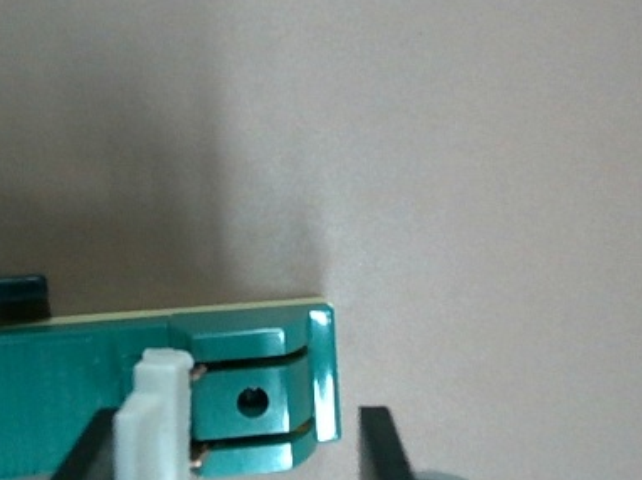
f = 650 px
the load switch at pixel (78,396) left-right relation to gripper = Left.
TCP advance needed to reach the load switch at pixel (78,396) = 2.8 cm.
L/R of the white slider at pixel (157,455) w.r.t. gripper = Left.
